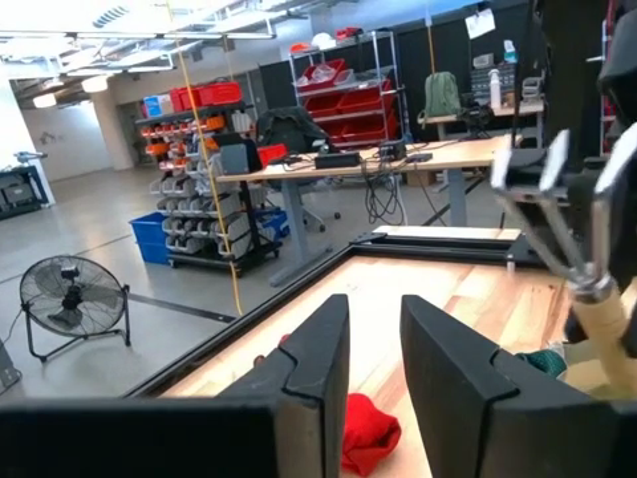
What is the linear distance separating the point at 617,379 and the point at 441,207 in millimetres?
3355

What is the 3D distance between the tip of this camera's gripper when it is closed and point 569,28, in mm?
531

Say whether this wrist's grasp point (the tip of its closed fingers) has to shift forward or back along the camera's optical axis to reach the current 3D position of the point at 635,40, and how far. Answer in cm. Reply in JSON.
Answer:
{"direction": "forward", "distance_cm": 6.6}

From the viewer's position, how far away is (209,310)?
9.248ft

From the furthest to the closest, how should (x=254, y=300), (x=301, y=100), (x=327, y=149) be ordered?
1. (x=301, y=100)
2. (x=327, y=149)
3. (x=254, y=300)

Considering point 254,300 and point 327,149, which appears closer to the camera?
point 254,300

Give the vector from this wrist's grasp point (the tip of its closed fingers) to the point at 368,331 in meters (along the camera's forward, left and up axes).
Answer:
(0.477, -0.054, -0.106)

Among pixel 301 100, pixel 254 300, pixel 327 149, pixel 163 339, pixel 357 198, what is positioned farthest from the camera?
pixel 301 100

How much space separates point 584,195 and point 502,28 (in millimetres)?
5142

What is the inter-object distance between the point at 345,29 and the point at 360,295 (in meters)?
5.033

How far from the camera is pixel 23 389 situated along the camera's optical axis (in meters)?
2.287

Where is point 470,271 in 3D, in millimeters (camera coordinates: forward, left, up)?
(708, -255, -55)

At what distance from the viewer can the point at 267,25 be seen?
528.0 cm

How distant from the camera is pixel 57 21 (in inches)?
191.14

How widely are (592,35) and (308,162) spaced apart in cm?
232.4

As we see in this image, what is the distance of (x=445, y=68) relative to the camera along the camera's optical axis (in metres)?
4.792

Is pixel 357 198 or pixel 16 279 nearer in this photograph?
pixel 16 279

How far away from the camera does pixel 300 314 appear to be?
671 millimetres

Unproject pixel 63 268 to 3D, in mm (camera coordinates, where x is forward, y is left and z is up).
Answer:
(2461, 1430, -169)

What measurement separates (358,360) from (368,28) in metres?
5.245

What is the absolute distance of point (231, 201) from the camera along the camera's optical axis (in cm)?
330.4

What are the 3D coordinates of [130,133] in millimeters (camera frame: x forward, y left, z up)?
(5590, 2391, 1346)

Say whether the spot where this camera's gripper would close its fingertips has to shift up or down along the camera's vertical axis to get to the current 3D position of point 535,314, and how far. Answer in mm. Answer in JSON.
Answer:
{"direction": "down", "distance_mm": 78}

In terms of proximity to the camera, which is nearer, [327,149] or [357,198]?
[327,149]

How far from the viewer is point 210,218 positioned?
3.404 m

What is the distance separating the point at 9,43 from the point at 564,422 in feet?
21.522

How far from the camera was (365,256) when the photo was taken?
857mm
